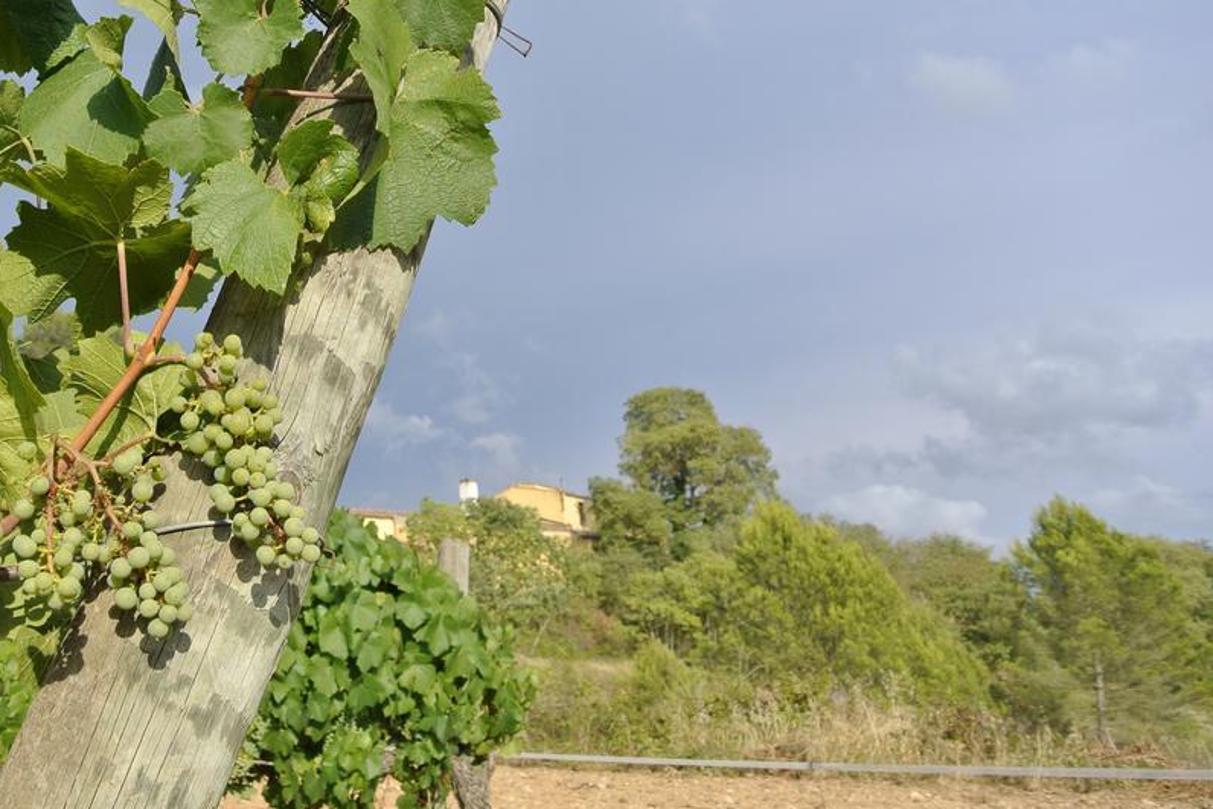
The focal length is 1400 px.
(1) depth from camera for the wooden vineyard post @ 197,686
Use inches. Roughly is fine.
Solution: ~28 in
(2) please estimate depth for the vine stem @ 139,355
Use inches. Roughly is fine.
Solution: ~29 in
